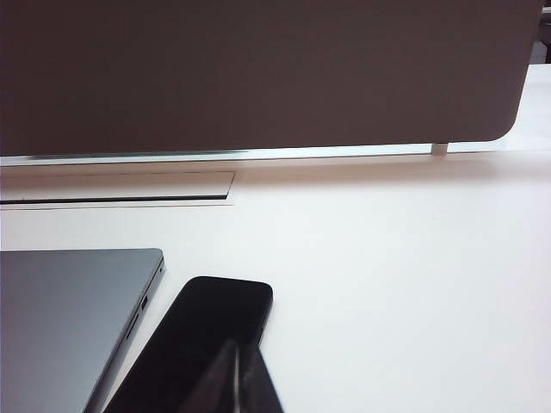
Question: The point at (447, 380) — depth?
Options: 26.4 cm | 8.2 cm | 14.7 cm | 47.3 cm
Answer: 26.4 cm

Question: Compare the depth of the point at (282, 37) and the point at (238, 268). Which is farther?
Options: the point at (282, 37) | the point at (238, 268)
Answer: the point at (282, 37)

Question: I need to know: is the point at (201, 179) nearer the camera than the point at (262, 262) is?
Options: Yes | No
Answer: No

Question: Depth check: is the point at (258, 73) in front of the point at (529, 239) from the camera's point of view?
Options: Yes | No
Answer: No

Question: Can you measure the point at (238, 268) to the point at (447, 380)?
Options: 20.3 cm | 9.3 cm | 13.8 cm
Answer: 20.3 cm

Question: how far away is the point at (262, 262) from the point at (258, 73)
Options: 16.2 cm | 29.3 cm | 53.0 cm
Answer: 29.3 cm

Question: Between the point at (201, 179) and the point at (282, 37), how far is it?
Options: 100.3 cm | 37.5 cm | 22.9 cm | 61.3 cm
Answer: 22.9 cm

